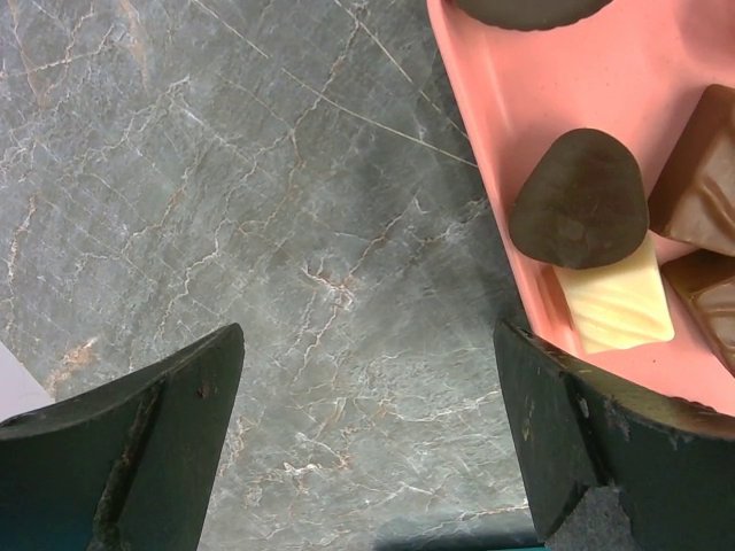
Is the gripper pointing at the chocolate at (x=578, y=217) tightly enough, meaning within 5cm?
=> No
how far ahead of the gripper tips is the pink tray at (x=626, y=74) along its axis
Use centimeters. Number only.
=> 2.6
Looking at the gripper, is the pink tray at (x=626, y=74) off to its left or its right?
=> right
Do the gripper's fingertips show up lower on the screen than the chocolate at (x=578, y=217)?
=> Yes
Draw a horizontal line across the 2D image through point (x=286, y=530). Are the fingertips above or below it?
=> Above
